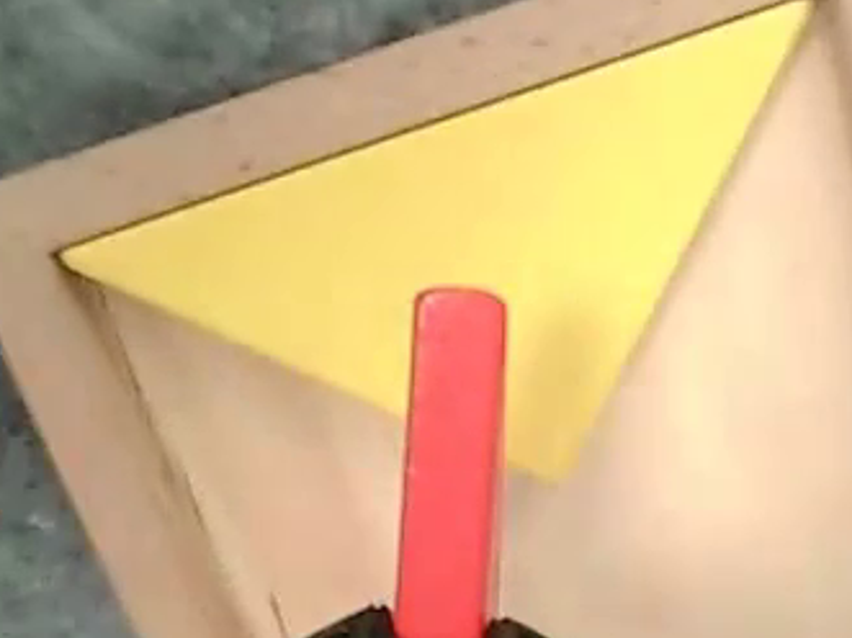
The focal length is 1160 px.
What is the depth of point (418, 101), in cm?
14.0
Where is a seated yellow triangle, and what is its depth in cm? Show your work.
Pixel: (523, 212)
Opposite edges: (432, 123), (554, 479)
Size in pixels = sqrt((554 - 432)^2 + (479 - 123)^2) = 376 px
Physical size: about 4.8 cm
Distance = focal length * physical size / size in pixels = 1160 * 4.8 / 376 = 14.8 cm
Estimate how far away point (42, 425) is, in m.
0.146
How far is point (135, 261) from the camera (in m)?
0.141
